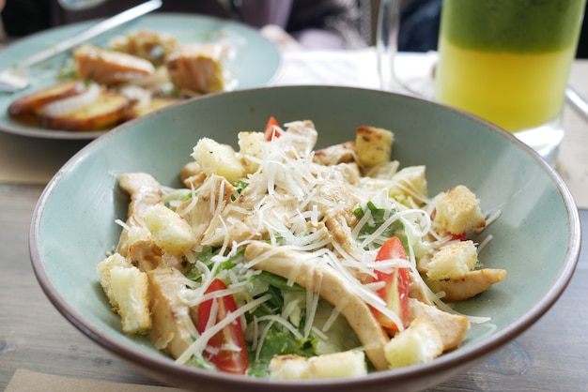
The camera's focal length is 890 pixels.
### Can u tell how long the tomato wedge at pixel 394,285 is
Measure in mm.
40

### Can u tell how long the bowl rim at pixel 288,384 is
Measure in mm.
197

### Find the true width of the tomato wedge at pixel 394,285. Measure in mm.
14

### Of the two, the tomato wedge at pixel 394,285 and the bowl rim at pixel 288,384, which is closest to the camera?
bowl rim

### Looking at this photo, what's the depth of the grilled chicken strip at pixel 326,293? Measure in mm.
370

